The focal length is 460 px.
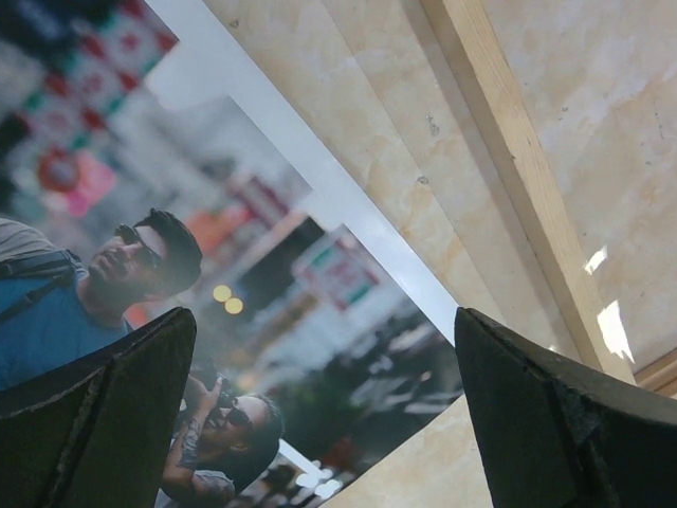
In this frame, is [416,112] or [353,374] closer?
[416,112]

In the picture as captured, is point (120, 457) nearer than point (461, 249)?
Yes

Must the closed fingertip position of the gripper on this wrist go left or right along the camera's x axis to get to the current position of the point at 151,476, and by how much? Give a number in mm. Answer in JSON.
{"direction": "left", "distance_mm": 40}

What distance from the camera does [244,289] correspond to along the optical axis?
221 millimetres

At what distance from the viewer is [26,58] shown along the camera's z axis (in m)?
0.172

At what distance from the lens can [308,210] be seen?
0.215m

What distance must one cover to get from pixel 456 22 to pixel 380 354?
0.165 m

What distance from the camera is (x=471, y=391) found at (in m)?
0.130

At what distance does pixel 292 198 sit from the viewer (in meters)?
0.211

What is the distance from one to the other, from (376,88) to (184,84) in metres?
0.083

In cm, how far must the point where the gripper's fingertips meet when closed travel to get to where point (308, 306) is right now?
8.3

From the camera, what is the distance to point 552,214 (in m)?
0.236

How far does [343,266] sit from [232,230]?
0.187 ft

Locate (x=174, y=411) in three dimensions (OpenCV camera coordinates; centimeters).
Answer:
(-4.6, 4.4, 12.6)

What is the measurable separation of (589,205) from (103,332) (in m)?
0.258

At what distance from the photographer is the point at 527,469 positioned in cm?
9.5

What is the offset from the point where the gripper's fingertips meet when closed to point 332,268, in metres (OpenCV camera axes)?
(0.002, -0.012, 0.078)

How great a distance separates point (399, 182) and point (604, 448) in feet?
0.544

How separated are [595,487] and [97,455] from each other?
0.085 metres

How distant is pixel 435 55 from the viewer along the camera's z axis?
8.09 inches

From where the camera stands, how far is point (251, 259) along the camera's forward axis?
0.712ft

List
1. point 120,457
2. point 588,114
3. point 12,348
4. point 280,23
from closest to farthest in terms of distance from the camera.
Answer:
point 120,457
point 280,23
point 12,348
point 588,114

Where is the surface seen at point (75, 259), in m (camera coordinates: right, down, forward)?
(-0.119, 0.003, 0.201)

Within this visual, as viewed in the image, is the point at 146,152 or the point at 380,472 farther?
the point at 380,472

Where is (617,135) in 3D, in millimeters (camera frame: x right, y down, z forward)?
(143, -61, 238)

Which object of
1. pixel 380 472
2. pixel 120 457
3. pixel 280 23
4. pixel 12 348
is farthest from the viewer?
pixel 380 472

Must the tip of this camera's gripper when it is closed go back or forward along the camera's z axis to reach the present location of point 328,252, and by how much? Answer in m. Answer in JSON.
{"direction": "forward", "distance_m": 0.074}
